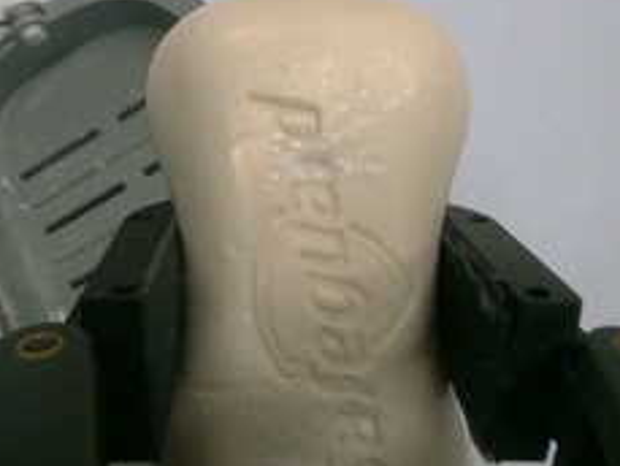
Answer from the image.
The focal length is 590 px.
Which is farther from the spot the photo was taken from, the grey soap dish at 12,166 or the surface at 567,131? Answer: The surface at 567,131 is more distant.
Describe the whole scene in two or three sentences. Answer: A pale cream bar of soap with lettering on its face sits between the black jaws of a gripper. Behind it on the left is a grey dish with slots in it. The rest of the background is a plain, pale surface.
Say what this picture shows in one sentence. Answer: A cream-coloured bar of soap with raised or pressed lettering is held between two black gripper jaws.
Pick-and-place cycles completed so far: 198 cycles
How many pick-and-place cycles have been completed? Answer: 198 cycles
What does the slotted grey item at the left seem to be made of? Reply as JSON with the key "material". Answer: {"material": "plastic"}
